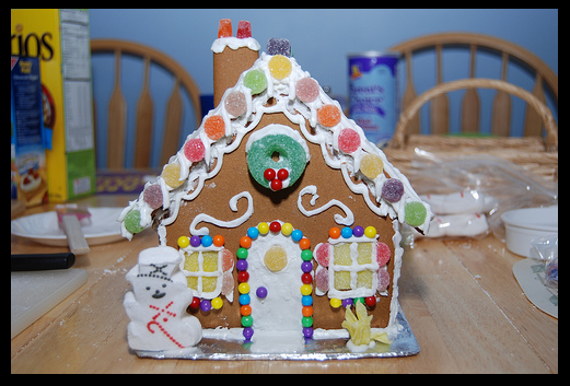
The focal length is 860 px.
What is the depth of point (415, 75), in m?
1.36
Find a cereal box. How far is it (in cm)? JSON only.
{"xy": [61, 94], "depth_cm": 102.3}
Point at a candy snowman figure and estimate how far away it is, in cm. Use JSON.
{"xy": [160, 303], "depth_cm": 58.8}
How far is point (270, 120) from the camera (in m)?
0.60
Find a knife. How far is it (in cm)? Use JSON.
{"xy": [42, 261], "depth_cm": 73.3}
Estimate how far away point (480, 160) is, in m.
0.92
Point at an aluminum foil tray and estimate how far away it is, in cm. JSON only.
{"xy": [305, 353], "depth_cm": 59.0}
